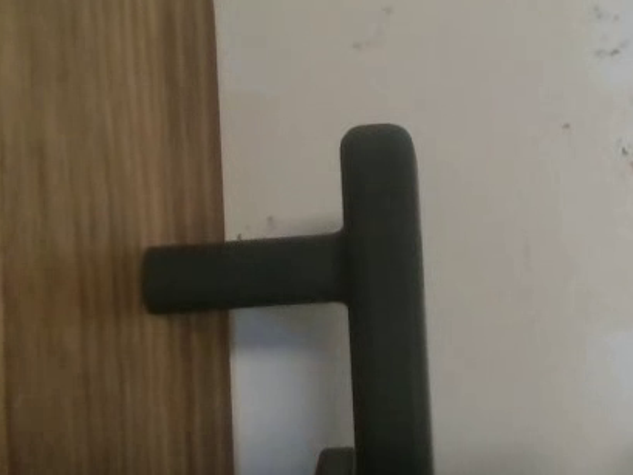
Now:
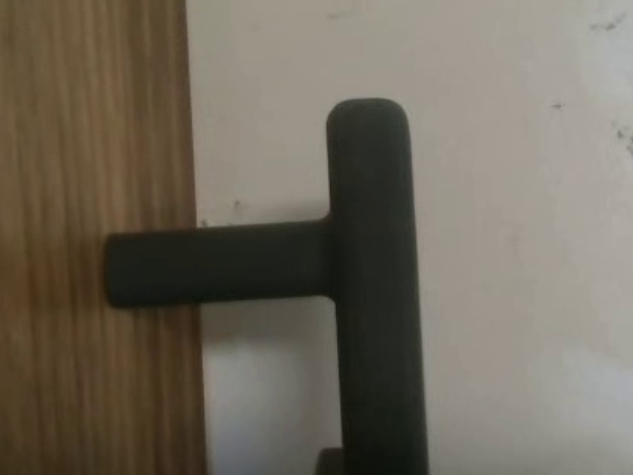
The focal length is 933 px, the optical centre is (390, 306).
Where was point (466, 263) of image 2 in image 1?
[481, 273]
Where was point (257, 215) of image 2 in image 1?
[288, 229]
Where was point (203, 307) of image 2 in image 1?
[232, 312]
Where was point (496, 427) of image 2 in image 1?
[509, 425]
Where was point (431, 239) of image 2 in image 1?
[448, 250]
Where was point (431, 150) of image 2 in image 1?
[448, 168]
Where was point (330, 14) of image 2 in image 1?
[354, 44]
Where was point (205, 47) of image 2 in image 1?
[239, 75]
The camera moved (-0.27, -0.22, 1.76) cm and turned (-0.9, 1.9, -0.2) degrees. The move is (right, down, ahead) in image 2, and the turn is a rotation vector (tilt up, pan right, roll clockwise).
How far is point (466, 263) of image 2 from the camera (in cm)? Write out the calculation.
In image 1: (481, 273)
Lens distortion: small
With the camera's turn undone = (481, 273) rotated by (0.9, -1.9, 0.2) degrees = (450, 259)
Parallax in x = 450 - 466 = -16 px
Pixels from centre = 450 - 390 = 60 px
Depth = (focal length * move right - pixels from centre * move ahead) / parallax = (933 * (-0.27) - 60 * 1.76) / (-16) = (-251.91 - 105.6) / (-16) = -357.51 / (-16) = 22.3 cm
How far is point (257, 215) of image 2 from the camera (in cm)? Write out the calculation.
In image 1: (288, 229)
Lens distortion: small
With the camera's turn undone = (288, 229) rotated by (0.9, -1.9, 0.2) degrees = (257, 213)
Parallax in y = 213 - 215 = -2 px, too small to triangulate
Estimated depth ≈ 23.4 cm
